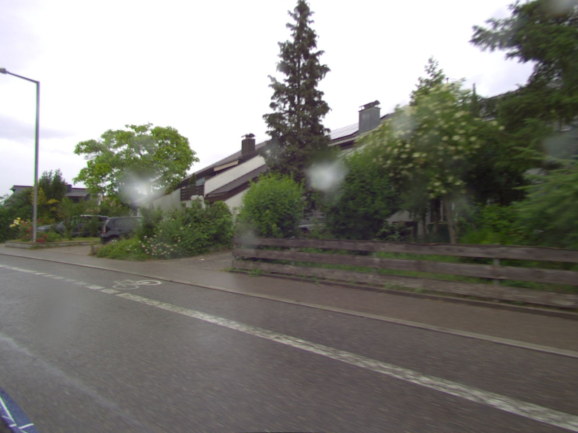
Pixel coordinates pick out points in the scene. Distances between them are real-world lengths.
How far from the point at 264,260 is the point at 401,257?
140 inches

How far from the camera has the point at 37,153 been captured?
58.7ft

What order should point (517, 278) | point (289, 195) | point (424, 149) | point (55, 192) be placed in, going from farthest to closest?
1. point (55, 192)
2. point (289, 195)
3. point (424, 149)
4. point (517, 278)

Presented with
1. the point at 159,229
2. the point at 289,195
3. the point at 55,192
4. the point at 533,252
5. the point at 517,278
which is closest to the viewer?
the point at 533,252

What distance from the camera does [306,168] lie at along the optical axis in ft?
50.3

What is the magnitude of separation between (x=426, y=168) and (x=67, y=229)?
2115 centimetres

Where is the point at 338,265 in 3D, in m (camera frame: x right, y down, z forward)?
(1.04, 1.00, 7.64)

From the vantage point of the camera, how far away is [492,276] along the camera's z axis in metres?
6.18

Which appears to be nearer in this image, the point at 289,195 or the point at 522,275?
the point at 522,275

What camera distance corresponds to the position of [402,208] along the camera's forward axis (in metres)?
8.39

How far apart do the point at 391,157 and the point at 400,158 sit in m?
0.38

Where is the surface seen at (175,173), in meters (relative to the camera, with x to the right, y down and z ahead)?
(-6.69, -2.48, 21.15)

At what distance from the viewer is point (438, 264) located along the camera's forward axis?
236 inches

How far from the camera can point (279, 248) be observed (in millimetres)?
8319

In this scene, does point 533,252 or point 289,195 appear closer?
point 533,252

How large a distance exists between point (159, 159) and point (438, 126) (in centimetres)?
1715

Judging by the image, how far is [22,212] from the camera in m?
25.1

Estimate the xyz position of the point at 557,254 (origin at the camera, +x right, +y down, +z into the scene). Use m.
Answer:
(3.63, 0.50, 4.94)

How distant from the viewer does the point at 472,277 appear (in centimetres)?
622

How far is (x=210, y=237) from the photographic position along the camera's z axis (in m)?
13.5

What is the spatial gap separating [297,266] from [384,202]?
2342 mm

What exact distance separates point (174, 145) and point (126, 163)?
388 centimetres

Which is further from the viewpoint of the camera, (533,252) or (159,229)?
(159,229)
